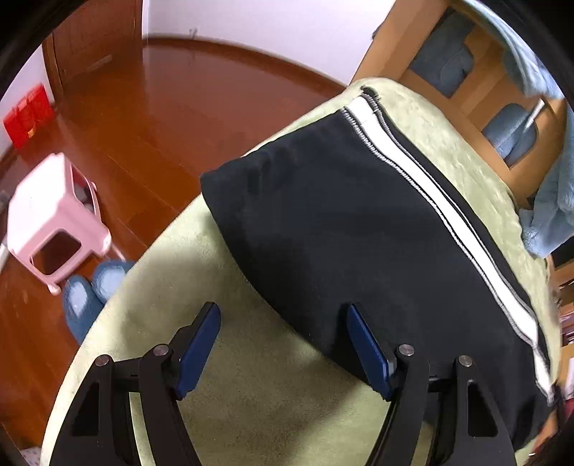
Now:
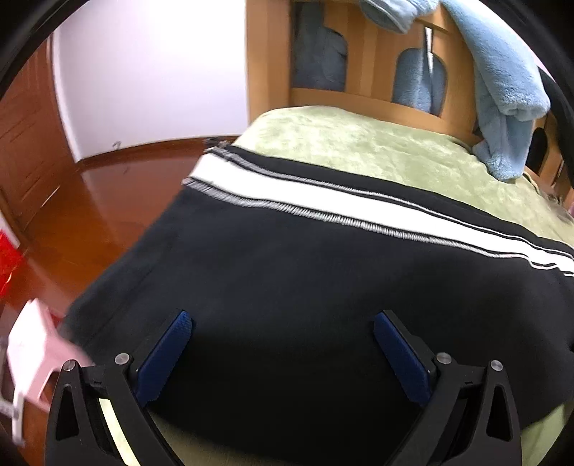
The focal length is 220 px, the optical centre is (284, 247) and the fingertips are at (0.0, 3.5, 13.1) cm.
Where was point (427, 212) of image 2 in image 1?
[477, 239]
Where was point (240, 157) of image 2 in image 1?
[381, 116]
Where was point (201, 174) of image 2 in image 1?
[353, 110]
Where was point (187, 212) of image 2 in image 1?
[338, 135]
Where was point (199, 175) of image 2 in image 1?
[352, 110]
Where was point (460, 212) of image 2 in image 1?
[495, 254]
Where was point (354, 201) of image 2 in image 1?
[442, 200]
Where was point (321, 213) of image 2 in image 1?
[426, 195]
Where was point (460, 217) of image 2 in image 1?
[493, 257]
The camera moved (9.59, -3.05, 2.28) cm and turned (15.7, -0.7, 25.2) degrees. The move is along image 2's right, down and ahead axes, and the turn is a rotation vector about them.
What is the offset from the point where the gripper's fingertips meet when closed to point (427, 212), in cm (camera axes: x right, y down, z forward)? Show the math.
In image 1: (477, 239)
Lens distortion: too large to triangulate
Estimated depth ≈ 19.6 cm
Right of the camera ≈ 15.1 cm
Down from the camera ≈ -3.7 cm
Offset = (right, down, depth) - fingertips = (15.1, -3.7, 19.6) - (0.0, 3.5, 13.1) = (15.1, -7.2, 6.5) cm
Between the fingers? no
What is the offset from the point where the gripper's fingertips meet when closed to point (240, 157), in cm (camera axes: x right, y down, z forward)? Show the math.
In image 1: (381, 116)
Lens distortion: too large to triangulate
Estimated depth ≈ 21.7 cm
Right of the camera ≈ -4.7 cm
Down from the camera ≈ -9.5 cm
Offset = (right, down, depth) - fingertips = (-4.7, -9.5, 21.7) - (0.0, 3.5, 13.1) = (-4.7, -13.0, 8.6) cm
Between the fingers? no
